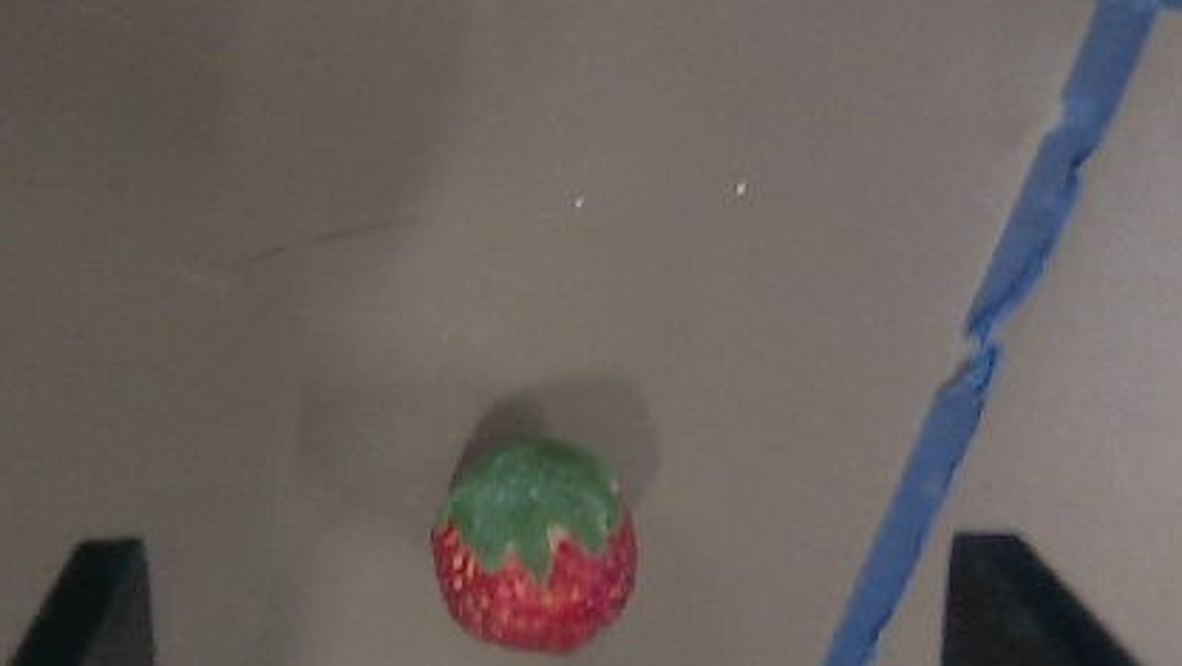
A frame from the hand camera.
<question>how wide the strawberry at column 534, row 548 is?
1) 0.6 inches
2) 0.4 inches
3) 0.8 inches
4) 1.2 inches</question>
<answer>4)</answer>
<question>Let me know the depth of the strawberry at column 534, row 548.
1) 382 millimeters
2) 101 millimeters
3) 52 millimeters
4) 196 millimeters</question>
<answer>4)</answer>
